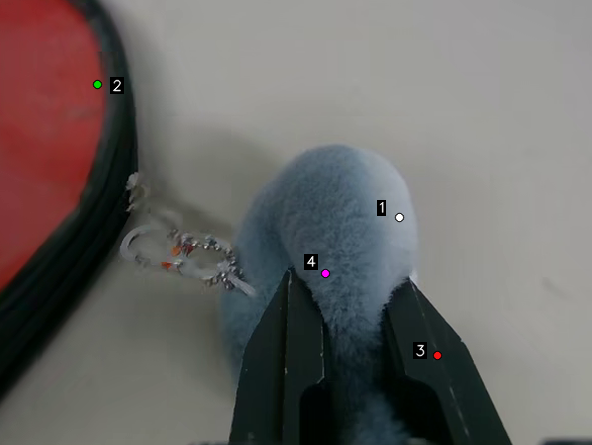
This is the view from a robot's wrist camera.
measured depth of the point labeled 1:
8.2cm
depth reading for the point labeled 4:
7.5cm
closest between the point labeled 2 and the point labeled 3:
the point labeled 3
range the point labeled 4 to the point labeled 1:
2.0cm
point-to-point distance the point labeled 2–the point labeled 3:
13.9cm
